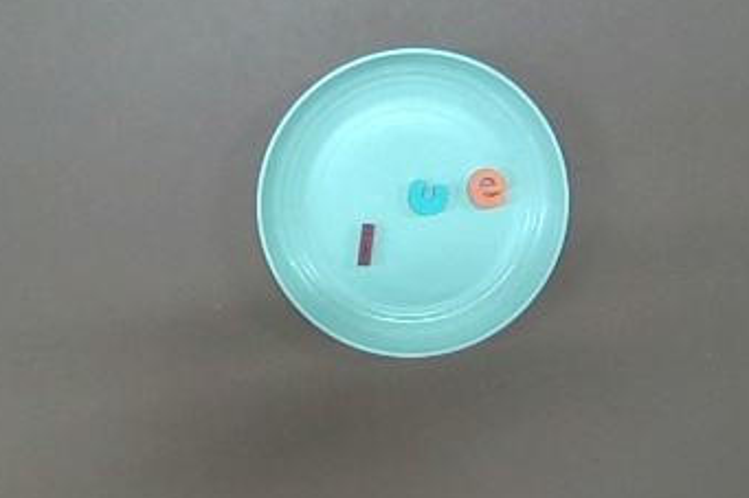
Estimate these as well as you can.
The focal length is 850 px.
### What's the green plate at pixel (x=396, y=126)'s width?
A. 19.6cm B. 40.9cm
A

### Give me the depth of the green plate at pixel (x=396, y=126).
A. 54.9cm B. 8.2cm C. 29.2cm D. 15.5cm
A

